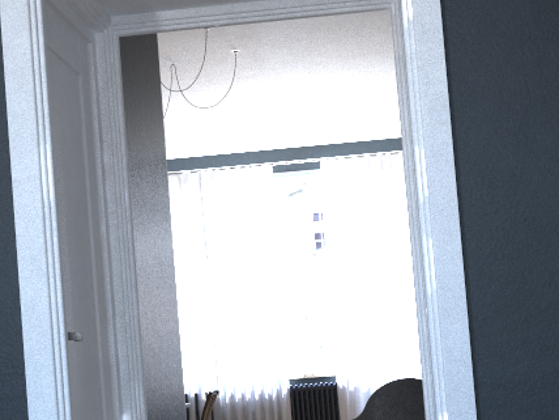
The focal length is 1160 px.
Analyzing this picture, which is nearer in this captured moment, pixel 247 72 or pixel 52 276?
pixel 52 276

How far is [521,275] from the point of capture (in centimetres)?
300

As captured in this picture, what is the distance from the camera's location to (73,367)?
11.5ft

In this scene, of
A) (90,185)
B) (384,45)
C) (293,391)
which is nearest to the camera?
(90,185)

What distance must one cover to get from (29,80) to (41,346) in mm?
711

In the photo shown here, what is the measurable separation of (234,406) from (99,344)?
6791 mm

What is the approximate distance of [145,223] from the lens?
15.3 feet

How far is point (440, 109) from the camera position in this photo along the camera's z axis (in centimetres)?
305

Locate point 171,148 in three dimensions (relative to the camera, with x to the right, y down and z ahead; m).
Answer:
(-0.99, -0.56, 10.78)

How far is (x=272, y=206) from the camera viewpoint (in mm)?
10680

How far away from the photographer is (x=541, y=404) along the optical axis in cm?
296

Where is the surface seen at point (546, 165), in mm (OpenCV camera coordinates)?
(699, -115, 3031)

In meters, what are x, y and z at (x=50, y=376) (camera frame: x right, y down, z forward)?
(-0.61, 0.44, 3.06)

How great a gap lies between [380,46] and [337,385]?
376 centimetres

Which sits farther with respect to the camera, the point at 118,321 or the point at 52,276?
the point at 118,321

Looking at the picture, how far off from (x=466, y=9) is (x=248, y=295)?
763 cm

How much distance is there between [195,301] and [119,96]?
659 centimetres

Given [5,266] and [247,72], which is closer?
[5,266]

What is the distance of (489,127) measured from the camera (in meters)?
3.06

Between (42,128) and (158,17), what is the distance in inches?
43.3

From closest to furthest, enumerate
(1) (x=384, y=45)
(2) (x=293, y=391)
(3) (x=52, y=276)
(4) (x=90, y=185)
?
1. (3) (x=52, y=276)
2. (4) (x=90, y=185)
3. (1) (x=384, y=45)
4. (2) (x=293, y=391)

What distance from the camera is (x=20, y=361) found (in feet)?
10.2

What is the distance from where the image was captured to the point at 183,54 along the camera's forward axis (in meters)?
7.62
